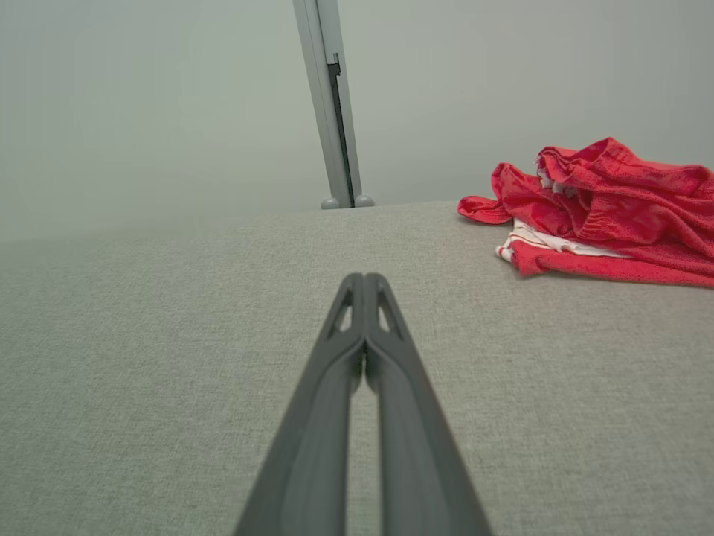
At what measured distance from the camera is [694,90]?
0.562m

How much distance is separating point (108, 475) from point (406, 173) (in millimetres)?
632

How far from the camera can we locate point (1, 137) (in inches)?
29.75

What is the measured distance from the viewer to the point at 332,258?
352 millimetres

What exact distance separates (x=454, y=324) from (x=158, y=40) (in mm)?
688

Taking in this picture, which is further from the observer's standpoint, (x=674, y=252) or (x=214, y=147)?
(x=214, y=147)

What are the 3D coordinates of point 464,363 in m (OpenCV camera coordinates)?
(0.070, 0.062, 0.235)

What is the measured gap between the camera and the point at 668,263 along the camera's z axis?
0.273m

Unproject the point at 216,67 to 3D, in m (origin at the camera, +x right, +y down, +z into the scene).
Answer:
(-0.245, -0.348, 0.628)

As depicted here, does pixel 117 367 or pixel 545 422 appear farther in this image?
pixel 117 367

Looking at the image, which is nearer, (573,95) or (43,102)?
(573,95)

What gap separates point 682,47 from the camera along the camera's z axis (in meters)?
0.530

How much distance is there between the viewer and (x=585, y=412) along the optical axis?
0.201 m

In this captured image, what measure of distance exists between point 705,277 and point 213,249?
1.470 ft

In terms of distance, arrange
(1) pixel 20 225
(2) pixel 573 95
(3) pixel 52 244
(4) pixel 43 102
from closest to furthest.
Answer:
(3) pixel 52 244 → (2) pixel 573 95 → (4) pixel 43 102 → (1) pixel 20 225

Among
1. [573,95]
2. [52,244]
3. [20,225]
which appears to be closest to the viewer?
[52,244]

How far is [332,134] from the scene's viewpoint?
0.681 meters

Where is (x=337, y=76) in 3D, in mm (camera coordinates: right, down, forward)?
(-35, -332, 623)

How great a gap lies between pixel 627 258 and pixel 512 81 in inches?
16.92

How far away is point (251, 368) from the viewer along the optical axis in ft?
0.831

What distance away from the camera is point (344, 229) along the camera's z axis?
405 mm

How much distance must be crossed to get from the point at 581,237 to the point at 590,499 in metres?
0.198

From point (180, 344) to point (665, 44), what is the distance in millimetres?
780
